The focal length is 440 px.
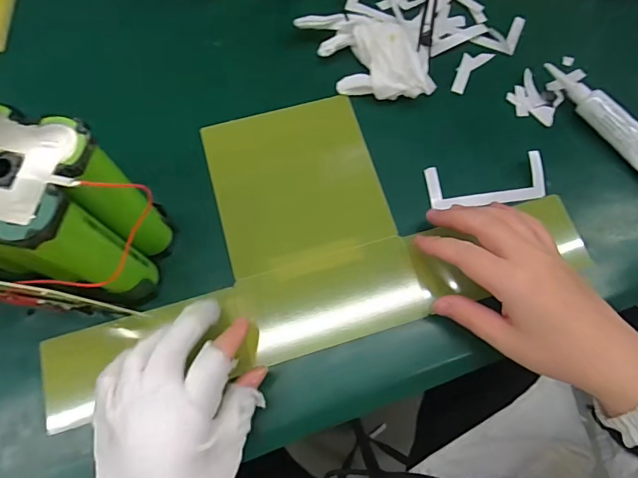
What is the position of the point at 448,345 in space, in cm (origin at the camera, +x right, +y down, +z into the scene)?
(9.5, 7.8, 31.5)

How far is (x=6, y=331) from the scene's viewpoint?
0.327 m

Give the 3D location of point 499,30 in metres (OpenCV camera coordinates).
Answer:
(0.172, -0.198, 0.407)

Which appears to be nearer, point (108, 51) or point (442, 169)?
point (442, 169)

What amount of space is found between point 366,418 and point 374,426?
0.023m

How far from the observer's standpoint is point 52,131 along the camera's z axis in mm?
221

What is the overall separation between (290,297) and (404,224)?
0.352 ft

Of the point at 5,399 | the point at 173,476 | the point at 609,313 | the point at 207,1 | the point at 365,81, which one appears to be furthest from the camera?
the point at 207,1

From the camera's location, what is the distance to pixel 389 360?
0.325m

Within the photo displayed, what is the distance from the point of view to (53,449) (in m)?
0.303

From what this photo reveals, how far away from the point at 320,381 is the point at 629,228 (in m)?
0.274

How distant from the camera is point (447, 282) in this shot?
1.074ft

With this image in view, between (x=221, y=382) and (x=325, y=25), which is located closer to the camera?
(x=221, y=382)

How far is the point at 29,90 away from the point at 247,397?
0.323 metres

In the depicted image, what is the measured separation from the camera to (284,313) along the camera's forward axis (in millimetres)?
334

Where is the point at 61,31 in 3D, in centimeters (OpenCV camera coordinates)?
(-23.1, -18.8, 41.4)

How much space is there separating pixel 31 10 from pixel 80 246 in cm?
29.2

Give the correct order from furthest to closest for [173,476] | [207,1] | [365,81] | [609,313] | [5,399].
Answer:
1. [207,1]
2. [365,81]
3. [5,399]
4. [609,313]
5. [173,476]

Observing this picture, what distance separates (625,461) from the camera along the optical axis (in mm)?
277

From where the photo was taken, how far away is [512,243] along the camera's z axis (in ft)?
0.927

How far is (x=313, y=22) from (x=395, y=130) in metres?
0.122

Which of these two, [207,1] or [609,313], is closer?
[609,313]

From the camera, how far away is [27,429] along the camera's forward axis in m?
0.307
